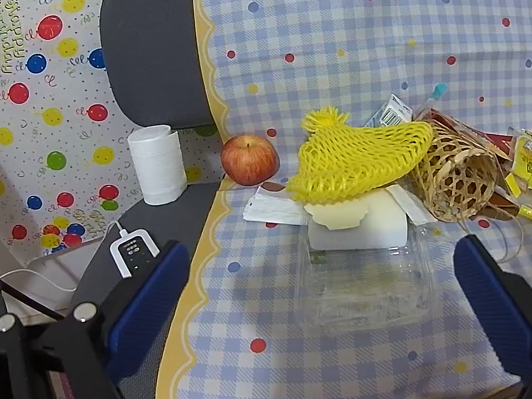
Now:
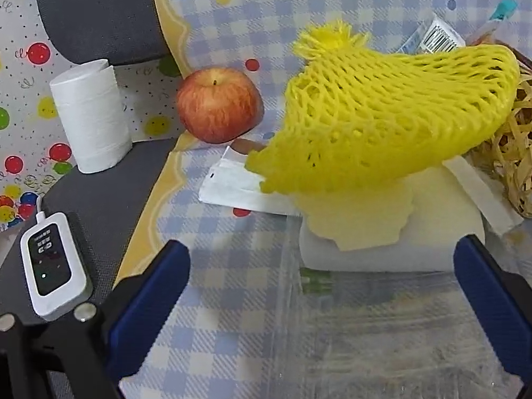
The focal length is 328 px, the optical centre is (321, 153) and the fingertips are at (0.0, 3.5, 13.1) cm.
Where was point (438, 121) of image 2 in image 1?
[380, 167]
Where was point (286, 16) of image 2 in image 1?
[294, 102]
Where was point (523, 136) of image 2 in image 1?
[432, 172]
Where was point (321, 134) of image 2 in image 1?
[318, 176]
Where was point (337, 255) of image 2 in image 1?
[327, 234]
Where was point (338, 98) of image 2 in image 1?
[327, 157]
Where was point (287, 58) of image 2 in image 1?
[295, 129]
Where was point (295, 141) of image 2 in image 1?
[304, 180]
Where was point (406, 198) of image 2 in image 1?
[364, 206]
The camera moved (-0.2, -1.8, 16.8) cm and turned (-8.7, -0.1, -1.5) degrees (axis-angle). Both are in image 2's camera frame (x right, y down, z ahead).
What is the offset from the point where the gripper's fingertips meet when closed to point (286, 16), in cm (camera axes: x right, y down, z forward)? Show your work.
In image 1: (294, 102)
Lens distortion: too large to triangulate
Depth by eye ≈ 28.8 cm
Right of the camera ≈ -3.3 cm
Down from the camera ≈ -12.8 cm
From the fingertips = (right, down, depth) - fingertips = (-3.3, -12.8, 28.8) - (0.0, 3.5, 13.1) = (-3.3, -16.3, 15.7) cm
Between the fingers? no
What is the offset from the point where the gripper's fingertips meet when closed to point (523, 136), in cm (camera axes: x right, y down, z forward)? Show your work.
In image 1: (432, 172)
Lens distortion: too large to triangulate
Depth by eye ≈ 17.1 cm
Right of the camera ≈ 12.2 cm
Down from the camera ≈ -1.0 cm
From the fingertips = (right, down, depth) - fingertips = (12.2, -1.0, 17.1) - (0.0, 3.5, 13.1) = (12.2, -4.5, 4.0) cm
Between the fingers? no
